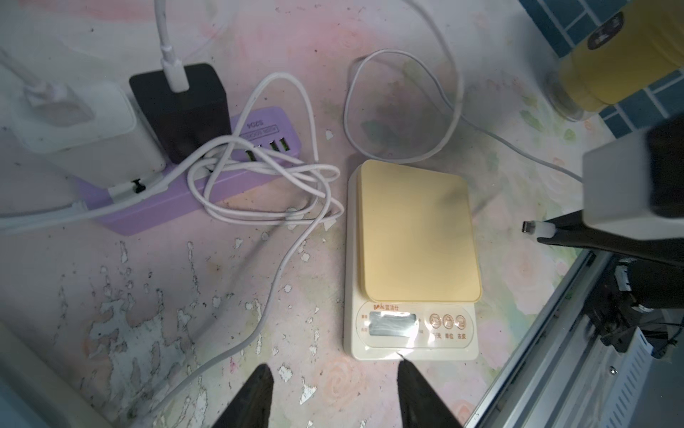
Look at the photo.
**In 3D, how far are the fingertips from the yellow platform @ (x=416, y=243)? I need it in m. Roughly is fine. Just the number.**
0.15

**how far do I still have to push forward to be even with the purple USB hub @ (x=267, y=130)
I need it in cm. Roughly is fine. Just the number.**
16

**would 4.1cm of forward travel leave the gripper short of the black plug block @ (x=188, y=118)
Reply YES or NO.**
YES

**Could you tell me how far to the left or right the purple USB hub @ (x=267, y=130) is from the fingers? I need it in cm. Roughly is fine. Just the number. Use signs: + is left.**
6

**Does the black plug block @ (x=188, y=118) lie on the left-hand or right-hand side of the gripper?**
left

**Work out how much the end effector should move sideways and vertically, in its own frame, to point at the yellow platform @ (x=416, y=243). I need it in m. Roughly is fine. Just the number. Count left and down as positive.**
[-0.08, 0.02]

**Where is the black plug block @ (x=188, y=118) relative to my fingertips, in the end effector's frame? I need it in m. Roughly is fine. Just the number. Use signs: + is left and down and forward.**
[0.09, -0.08, 0.10]

